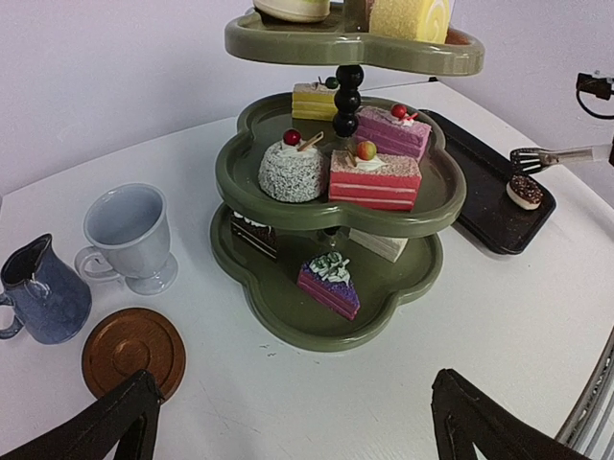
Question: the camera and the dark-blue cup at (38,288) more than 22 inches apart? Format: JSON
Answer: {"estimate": false}

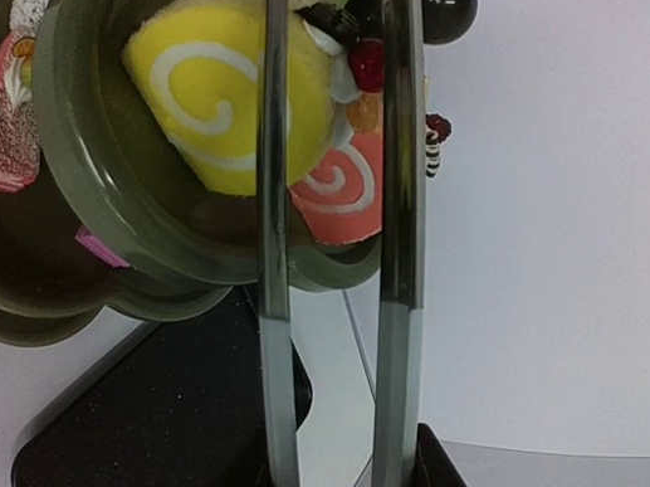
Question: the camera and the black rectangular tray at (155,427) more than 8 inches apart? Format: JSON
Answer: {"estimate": true}

